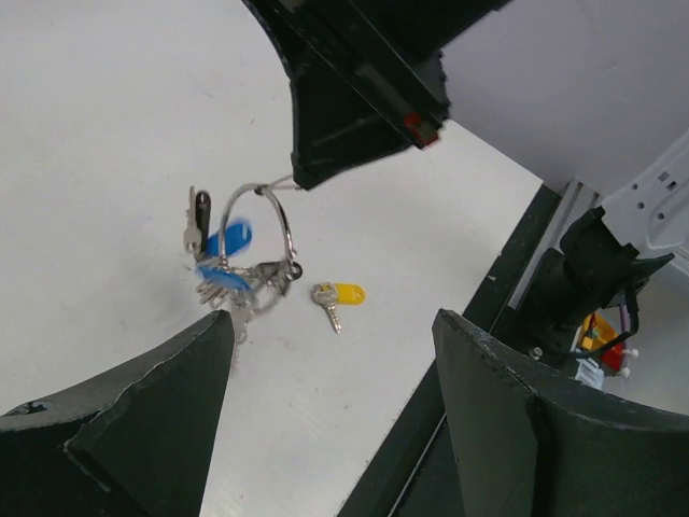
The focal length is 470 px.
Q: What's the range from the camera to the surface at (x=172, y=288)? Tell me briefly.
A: Somewhere near 0.417 m.
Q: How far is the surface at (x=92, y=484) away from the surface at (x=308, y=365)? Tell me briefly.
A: ~0.354 m
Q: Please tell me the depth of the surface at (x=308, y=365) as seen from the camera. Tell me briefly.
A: 0.412 m or so.
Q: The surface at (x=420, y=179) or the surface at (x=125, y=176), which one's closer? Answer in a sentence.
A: It's the surface at (x=125, y=176).
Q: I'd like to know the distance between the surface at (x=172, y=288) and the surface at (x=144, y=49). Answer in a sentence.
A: It comes to 0.383 m.
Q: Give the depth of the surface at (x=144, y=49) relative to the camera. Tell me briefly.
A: Around 0.619 m.
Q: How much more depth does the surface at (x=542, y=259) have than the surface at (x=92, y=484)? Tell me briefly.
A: Roughly 0.538 m farther from the camera.
